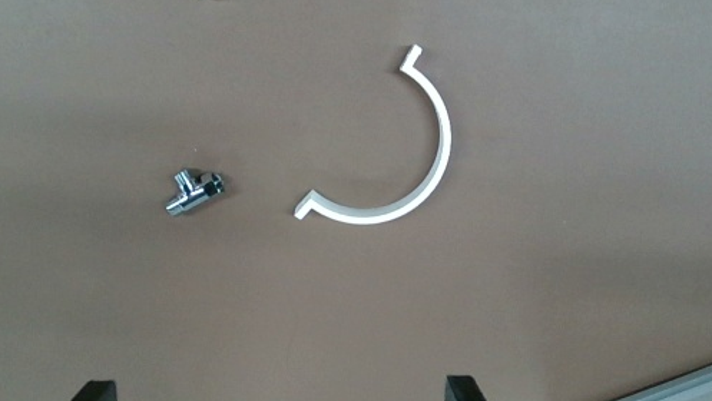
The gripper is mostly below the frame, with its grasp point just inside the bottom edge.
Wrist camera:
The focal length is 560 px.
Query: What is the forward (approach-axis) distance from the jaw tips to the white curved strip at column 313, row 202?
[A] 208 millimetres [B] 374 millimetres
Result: [B] 374 millimetres
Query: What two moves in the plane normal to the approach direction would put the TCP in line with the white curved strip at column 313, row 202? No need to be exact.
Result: right 3 millimetres, up 9 millimetres
